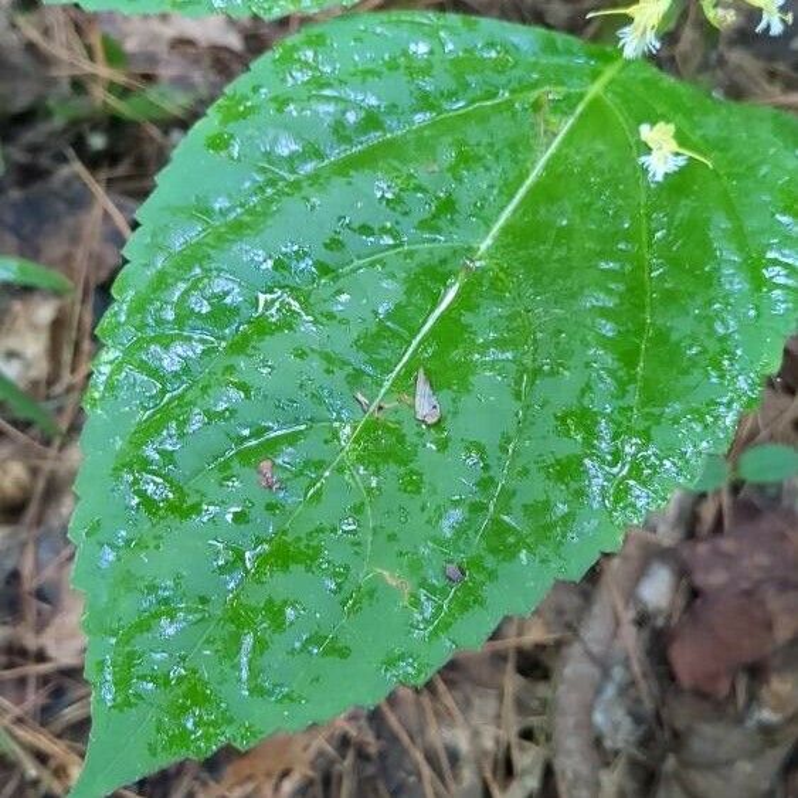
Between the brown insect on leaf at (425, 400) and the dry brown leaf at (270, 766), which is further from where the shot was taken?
The dry brown leaf is the farther one.

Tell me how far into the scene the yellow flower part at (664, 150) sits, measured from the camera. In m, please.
Looks like 0.261m.

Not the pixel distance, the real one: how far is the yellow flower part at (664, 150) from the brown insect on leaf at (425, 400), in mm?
Best guess: 56mm.

